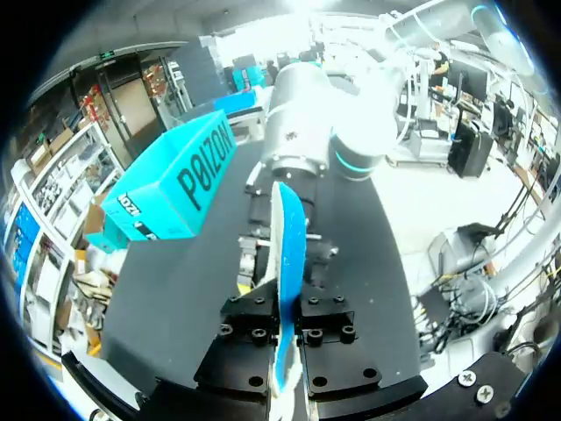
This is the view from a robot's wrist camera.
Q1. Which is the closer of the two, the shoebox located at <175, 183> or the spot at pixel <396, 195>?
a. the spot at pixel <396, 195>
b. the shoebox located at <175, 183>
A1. b. the shoebox located at <175, 183>

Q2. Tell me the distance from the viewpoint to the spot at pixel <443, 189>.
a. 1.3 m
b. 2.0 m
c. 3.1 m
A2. a. 1.3 m

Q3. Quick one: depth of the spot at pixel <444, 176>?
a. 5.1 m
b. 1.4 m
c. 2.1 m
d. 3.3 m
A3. b. 1.4 m

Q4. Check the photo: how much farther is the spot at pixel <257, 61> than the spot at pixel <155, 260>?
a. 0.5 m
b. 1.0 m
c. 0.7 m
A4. b. 1.0 m

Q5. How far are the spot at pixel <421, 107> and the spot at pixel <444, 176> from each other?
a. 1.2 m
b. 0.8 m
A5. b. 0.8 m

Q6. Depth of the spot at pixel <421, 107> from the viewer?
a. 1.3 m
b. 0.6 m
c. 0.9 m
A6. a. 1.3 m

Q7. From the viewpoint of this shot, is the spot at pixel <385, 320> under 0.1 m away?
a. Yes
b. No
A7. b. No

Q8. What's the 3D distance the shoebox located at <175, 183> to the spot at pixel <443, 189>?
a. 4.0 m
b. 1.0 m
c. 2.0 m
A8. c. 2.0 m

